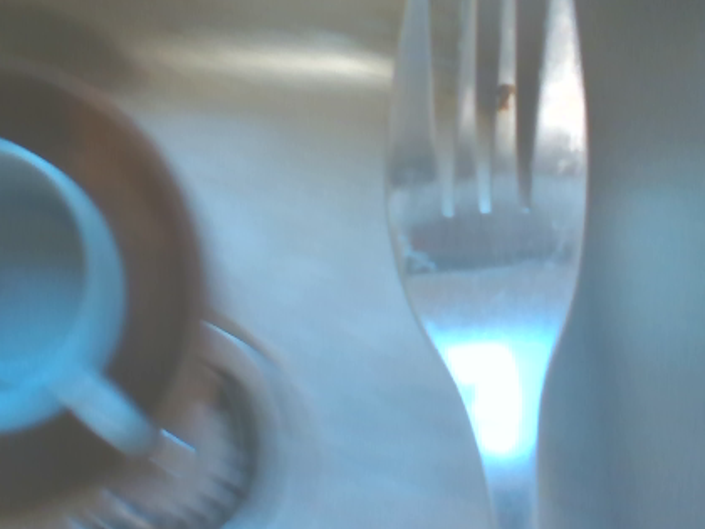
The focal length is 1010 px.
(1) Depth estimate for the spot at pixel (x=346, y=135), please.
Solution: It's roughly 0.45 m from the lens.
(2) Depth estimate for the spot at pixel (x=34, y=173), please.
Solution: It's roughly 0.37 m from the lens.
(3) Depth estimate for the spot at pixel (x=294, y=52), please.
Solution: It's roughly 0.44 m from the lens.
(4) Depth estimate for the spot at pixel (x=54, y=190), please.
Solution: It's roughly 0.38 m from the lens.
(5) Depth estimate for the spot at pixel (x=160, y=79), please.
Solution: It's roughly 0.44 m from the lens.
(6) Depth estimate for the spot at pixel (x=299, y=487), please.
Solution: It's roughly 0.43 m from the lens.
